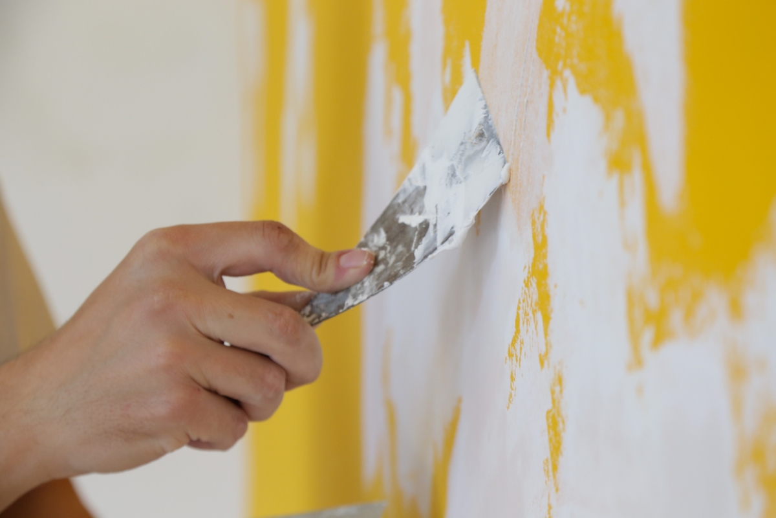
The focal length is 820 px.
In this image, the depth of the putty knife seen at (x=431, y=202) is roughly 33 cm.
